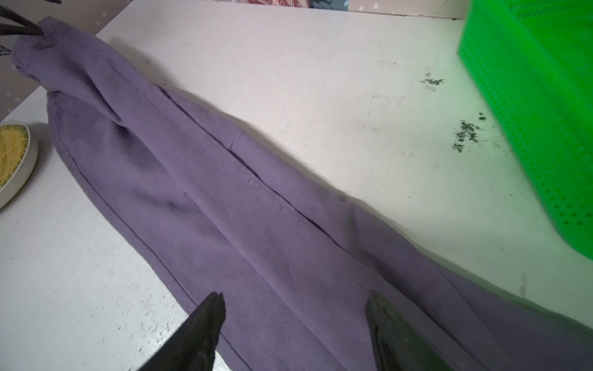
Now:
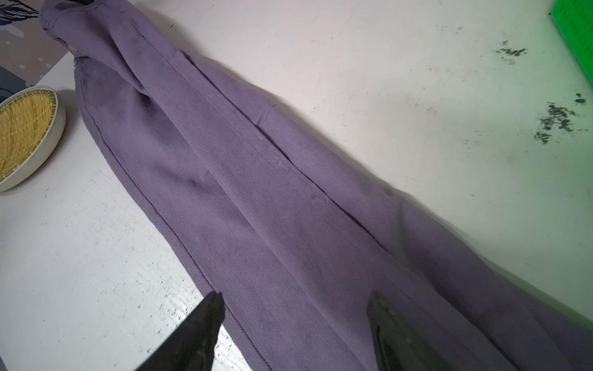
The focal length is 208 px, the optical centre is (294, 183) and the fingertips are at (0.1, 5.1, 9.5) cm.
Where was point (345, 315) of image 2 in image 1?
[311, 307]
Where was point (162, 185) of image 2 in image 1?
[141, 210]
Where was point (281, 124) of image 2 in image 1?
[251, 147]
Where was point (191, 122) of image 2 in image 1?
[168, 150]
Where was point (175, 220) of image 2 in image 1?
[154, 241]
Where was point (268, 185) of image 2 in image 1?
[241, 201]
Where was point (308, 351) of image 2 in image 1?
[282, 345]
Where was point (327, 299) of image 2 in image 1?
[296, 296]
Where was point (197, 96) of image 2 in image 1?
[173, 126]
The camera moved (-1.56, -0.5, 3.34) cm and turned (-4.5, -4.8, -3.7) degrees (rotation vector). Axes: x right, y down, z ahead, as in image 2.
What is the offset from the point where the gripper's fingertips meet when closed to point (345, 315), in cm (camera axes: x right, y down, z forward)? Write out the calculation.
Same point in image 1: (311, 307)
Lens distortion: small
With the camera's turn undone = (311, 307) rotated by (4.5, 4.8, 3.7) degrees = (320, 288)
Disparity in y = 288 - 315 = -27 px
Pixels from centre = 288 - 183 = 105 px
Depth = (focal length × move down - pixels from centre × move ahead) / disparity = (208 × (-0.5) - 105 × 3.34) / (-27) = (-104 - 350.7) / (-27) = -454.7 / (-27) = 16.8 cm
Right of the camera ≈ 4.1 cm
Down from the camera ≈ 9.9 cm
Offset = (right, down, depth) - fingertips = (4.1, 9.9, 16.8) - (0.1, 5.1, 9.5) = (4.0, 4.8, 7.3) cm
Between the fingers? no
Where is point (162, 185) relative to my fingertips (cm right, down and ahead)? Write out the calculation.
Same point in image 1: (141, 210)
Lens distortion: small
With the camera's turn undone = (141, 210) rotated by (4.5, 4.8, 3.7) degrees = (166, 184)
Disparity in x = 166 - 162 = 4 px, too small to triangulate
Depth by eye ≈ 26.1 cm
Right of the camera = (x - centre x) × depth / focal length = (162 - 294) × 26.1 / 208 = -16.6 cm
Down from the camera = (y - centre y) × depth / focal length = (185 - 183) × 26.1 / 208 = 0.3 cm
Offset = (right, down, depth) - fingertips = (-16.6, 0.3, 26.1) - (0.1, 5.1, 9.5) = (-16.7, -4.8, 16.6) cm
Between the fingers? no
